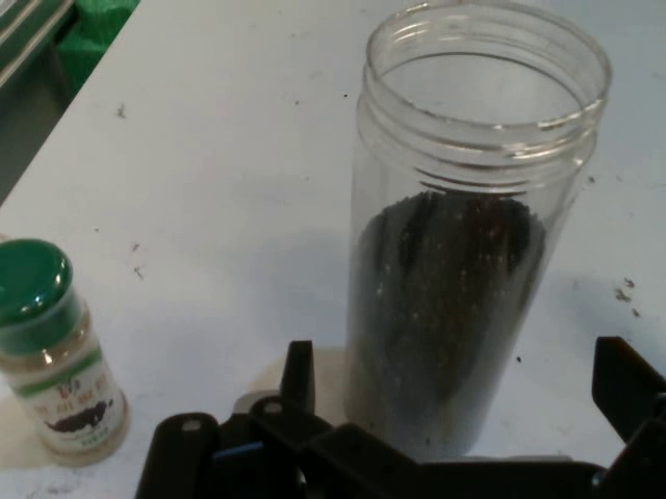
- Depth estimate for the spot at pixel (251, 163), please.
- 0.412 m
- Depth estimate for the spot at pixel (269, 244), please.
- 0.363 m
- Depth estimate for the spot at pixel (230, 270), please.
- 0.349 m
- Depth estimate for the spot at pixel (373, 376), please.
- 0.238 m
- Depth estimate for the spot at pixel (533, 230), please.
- 0.179 m
